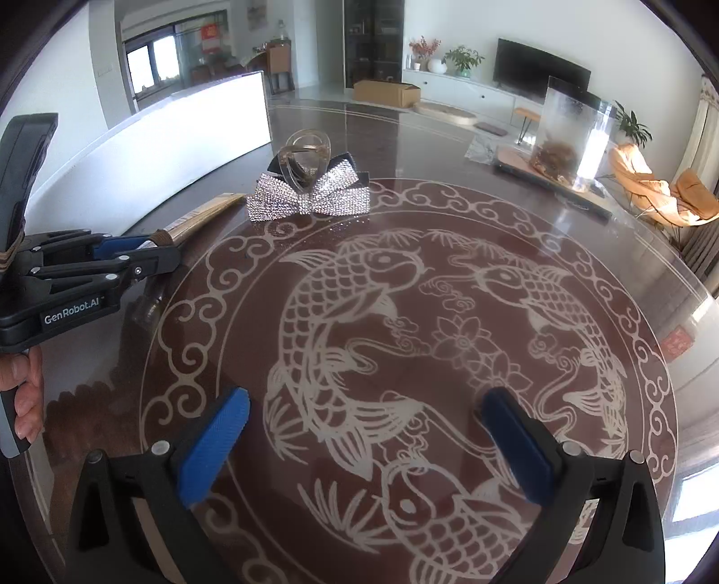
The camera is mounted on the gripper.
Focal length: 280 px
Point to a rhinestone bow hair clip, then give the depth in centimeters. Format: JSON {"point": [310, 198], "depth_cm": 18}
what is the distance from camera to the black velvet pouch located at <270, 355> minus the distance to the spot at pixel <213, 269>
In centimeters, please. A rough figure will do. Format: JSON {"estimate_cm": null}
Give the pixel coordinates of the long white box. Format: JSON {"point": [180, 130]}
